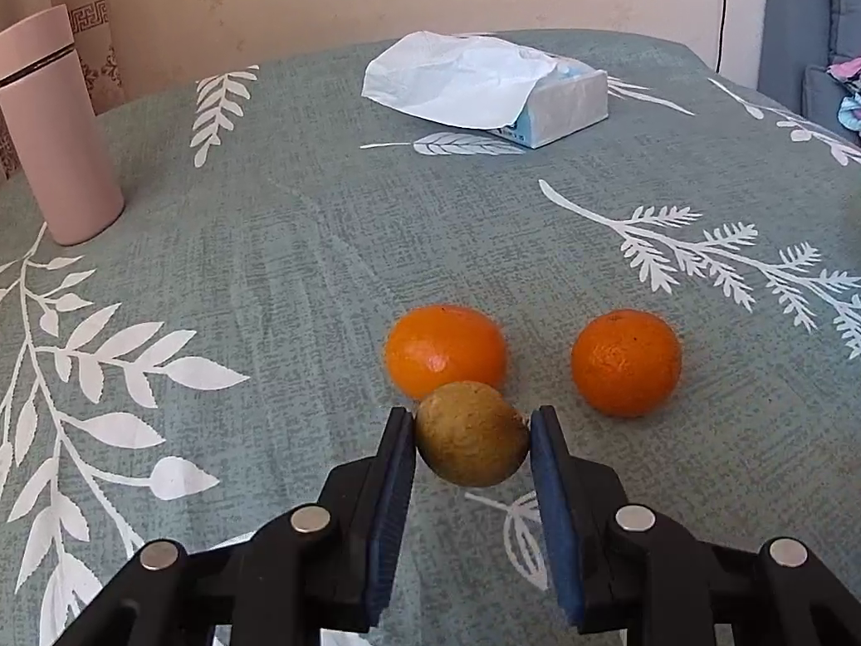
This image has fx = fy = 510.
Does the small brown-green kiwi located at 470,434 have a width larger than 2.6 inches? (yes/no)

No.

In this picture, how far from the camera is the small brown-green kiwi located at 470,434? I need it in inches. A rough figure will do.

About 4 inches.

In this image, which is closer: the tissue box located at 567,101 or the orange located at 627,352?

The orange.

